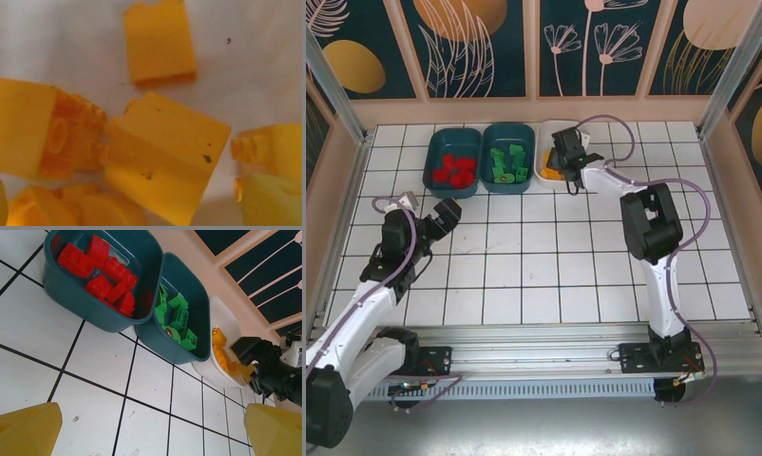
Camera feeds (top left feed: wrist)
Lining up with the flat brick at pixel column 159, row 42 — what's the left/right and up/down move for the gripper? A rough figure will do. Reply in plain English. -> The gripper is lined up with the flat brick at pixel column 159, row 42 once it moves 0.02 metres right and 0.01 metres up.
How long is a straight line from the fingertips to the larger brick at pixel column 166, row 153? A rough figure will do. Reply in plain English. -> The larger brick at pixel column 166, row 153 sits 0.04 metres from the gripper's fingertips.
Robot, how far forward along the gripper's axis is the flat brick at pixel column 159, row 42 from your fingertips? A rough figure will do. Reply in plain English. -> Ignoring sideways offset, the flat brick at pixel column 159, row 42 is ahead of the fingertips along the tool axis by 0.08 metres.
